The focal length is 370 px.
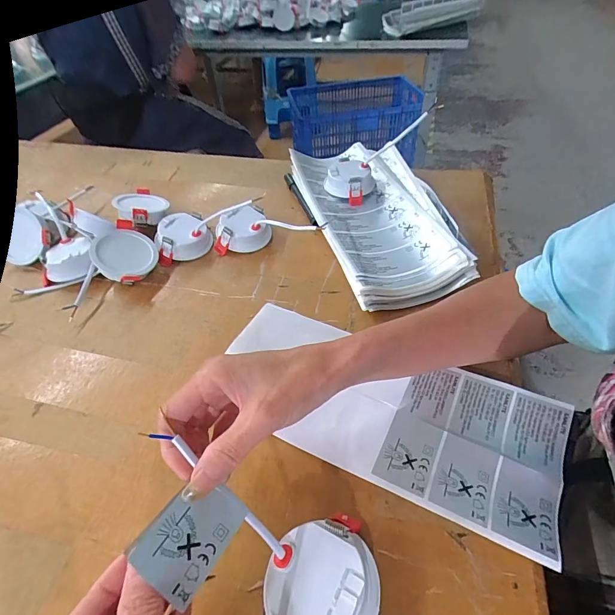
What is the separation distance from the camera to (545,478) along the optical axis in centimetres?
27.4

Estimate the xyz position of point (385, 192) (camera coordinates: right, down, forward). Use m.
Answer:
(0.109, -0.161, 0.517)

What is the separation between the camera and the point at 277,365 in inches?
9.33

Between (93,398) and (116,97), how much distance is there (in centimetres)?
110.4

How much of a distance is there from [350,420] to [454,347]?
0.104m

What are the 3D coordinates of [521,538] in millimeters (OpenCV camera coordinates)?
(141, 152, 244)

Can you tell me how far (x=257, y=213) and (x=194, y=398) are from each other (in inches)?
12.72

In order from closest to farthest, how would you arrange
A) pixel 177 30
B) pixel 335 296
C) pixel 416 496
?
pixel 416 496
pixel 335 296
pixel 177 30

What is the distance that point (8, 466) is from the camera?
305 millimetres

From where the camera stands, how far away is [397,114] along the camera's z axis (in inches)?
76.06

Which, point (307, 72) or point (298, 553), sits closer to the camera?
point (298, 553)

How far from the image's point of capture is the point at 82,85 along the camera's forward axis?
3.509 ft

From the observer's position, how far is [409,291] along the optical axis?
401mm

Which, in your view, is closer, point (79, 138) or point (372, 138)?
point (79, 138)

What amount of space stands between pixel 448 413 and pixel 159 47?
1197 millimetres

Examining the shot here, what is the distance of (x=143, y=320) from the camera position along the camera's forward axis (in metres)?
0.409

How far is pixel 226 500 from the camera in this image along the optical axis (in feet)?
0.731

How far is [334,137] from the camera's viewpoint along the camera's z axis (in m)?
2.223

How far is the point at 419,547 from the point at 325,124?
2.192m

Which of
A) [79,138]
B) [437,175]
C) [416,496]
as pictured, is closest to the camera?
[416,496]

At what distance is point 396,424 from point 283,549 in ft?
0.423

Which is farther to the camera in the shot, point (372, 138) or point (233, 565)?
point (372, 138)

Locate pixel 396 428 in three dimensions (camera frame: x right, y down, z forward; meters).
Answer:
(0.074, 0.100, 0.305)
